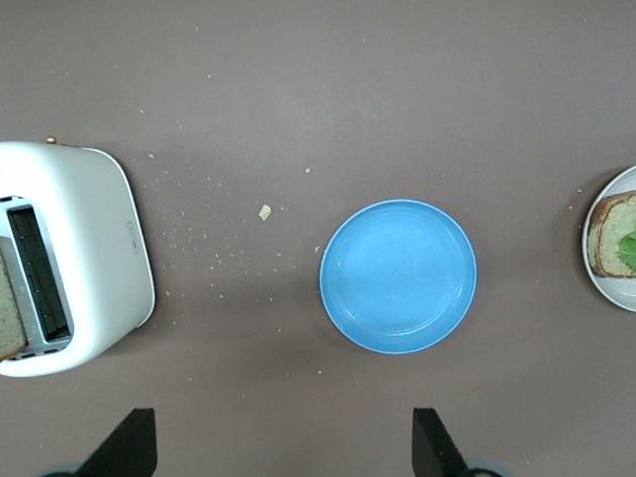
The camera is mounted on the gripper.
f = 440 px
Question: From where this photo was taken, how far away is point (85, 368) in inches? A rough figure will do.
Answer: ~23 in.

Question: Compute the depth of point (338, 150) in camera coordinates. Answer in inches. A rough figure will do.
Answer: ~22 in.

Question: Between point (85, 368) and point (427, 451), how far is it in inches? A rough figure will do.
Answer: ~23 in.

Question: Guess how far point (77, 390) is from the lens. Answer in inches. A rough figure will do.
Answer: ~23 in.

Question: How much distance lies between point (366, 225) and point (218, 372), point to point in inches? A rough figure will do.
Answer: ~11 in.

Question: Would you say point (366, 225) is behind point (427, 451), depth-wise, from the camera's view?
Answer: Yes.

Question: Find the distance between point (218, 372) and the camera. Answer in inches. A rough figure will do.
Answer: ~23 in.

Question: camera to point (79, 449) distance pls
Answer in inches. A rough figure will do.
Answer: ~23 in.

